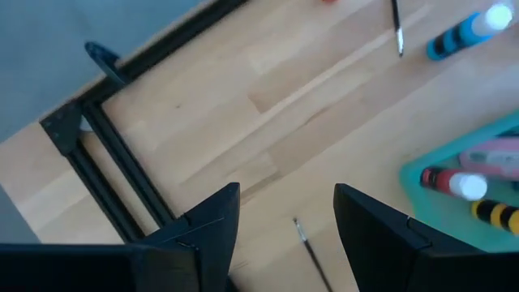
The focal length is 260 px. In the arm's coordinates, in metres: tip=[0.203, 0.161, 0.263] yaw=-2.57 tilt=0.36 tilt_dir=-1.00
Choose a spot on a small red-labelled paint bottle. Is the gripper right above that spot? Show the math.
Small red-labelled paint bottle: pixel (460, 183)
Where the gripper would land: (270, 163)
Error right in the image ≈ 0.205 m
Error up in the image ≈ -0.018 m
Image right, in the arm's axes = (cos(yaw), sin(yaw)) = (cos(-2.57), sin(-2.57)) = (-0.841, -0.541)
Image up, in the arm's axes = (-sin(yaw), cos(yaw)) = (0.541, -0.841)
Move = error right × image right + error up × image up = 0.205 × (-0.841, -0.541) + (-0.018) × (0.541, -0.841) = (-0.182, -0.096) m
Target = tip + move = (0.203, 0.161) + (-0.182, -0.096) = (0.021, 0.065) m
Length of the move = √((-0.182)² + (-0.096)²) = 0.206 m
Lined up (within 0.02 m)? 0.206 ≥ 0.02, so no
